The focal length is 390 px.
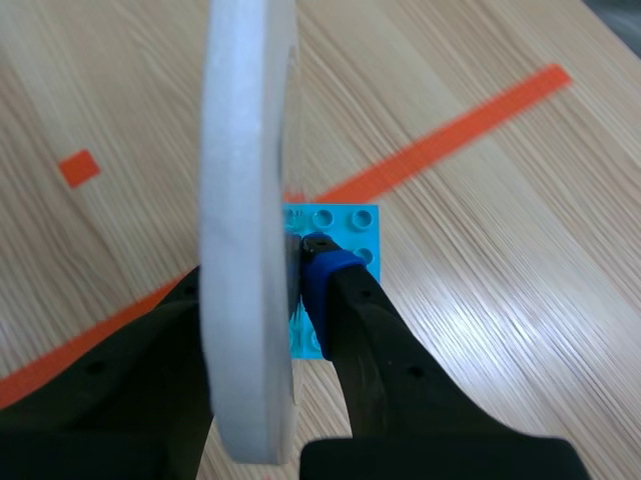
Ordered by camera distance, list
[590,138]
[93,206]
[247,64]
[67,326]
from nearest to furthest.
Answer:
1. [247,64]
2. [67,326]
3. [93,206]
4. [590,138]

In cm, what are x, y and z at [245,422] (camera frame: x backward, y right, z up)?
(-6.0, -1.3, -2.9)

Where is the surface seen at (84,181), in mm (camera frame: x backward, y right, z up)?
(-238, -148, 35)

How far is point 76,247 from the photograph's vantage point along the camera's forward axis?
0.741 ft

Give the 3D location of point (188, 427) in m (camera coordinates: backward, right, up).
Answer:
(-0.084, -0.030, -0.041)

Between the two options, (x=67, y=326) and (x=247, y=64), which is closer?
(x=247, y=64)

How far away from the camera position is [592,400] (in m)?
0.229

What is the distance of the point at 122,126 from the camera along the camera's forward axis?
251 millimetres

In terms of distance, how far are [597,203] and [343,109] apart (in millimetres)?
188

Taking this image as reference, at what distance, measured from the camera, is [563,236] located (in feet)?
0.848

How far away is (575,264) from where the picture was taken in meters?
0.254

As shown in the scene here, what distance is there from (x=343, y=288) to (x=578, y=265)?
0.740 ft

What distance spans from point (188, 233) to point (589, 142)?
0.287 metres

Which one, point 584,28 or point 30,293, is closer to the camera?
point 30,293

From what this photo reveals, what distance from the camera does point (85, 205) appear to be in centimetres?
23.4

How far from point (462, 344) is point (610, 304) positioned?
10.5cm

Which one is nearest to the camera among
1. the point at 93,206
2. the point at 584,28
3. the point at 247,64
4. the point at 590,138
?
the point at 247,64

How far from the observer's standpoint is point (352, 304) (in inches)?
3.44

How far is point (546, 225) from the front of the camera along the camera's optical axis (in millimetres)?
260

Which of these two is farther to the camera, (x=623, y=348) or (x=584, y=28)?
(x=584, y=28)

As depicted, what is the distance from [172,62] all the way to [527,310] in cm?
28.6

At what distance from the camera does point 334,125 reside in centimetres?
26.6

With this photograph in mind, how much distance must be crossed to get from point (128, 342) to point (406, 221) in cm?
20.1
